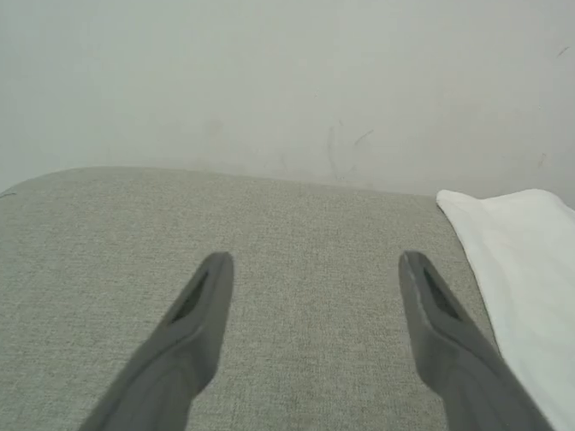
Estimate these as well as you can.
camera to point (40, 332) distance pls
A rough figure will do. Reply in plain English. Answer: Point (40, 332) has a depth from the camera of 23cm.
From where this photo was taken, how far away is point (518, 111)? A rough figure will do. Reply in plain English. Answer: The z-distance from the camera to point (518, 111) is 51cm.
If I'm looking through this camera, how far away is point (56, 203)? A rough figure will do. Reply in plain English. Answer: The depth of point (56, 203) is 35cm.
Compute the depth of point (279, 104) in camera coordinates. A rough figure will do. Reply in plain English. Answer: The camera depth at point (279, 104) is 56cm.
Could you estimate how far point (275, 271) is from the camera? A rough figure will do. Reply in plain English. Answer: The z-distance from the camera to point (275, 271) is 28cm.
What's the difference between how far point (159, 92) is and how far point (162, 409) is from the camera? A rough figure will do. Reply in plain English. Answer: Taking point (162, 409) as the reference, point (159, 92) is farther away by 51cm.
